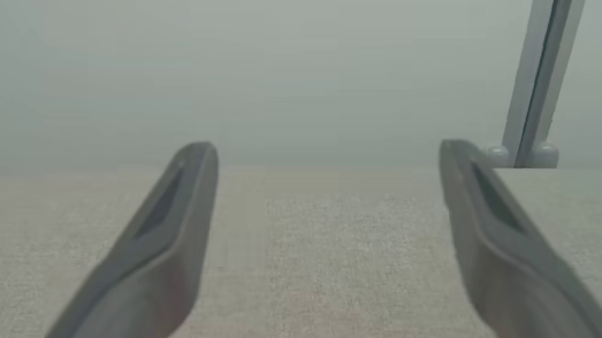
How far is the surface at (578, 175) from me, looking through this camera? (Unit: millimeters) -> about 451 millimeters
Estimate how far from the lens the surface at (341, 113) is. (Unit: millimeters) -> about 714 millimeters
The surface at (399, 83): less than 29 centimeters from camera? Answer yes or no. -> no
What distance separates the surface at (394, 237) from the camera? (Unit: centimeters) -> about 36.5 centimeters
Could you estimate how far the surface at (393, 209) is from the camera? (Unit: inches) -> about 15.5 inches
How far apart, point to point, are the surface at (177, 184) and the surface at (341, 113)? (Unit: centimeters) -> about 62.7 centimeters
